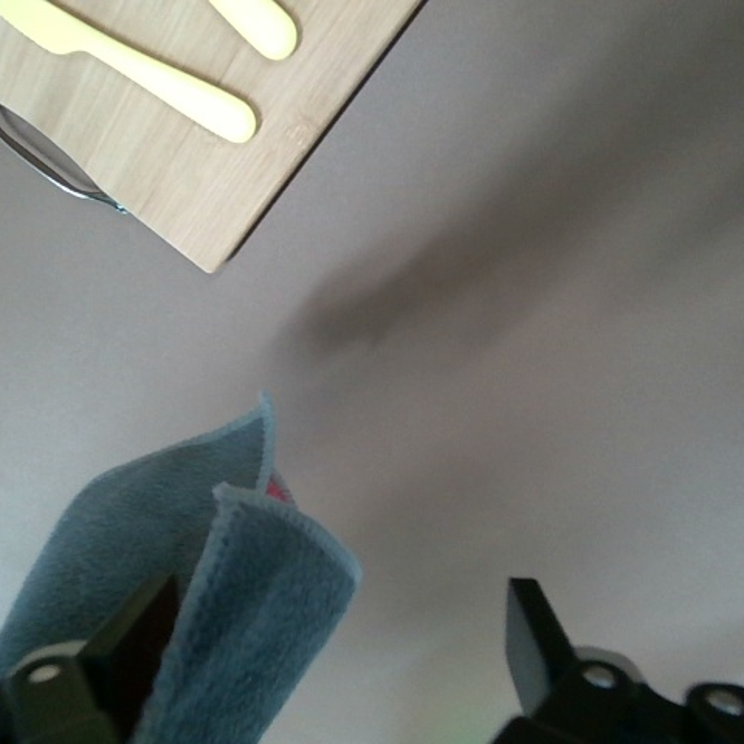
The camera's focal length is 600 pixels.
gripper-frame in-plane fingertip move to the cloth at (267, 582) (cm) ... 2 left, then 1 up
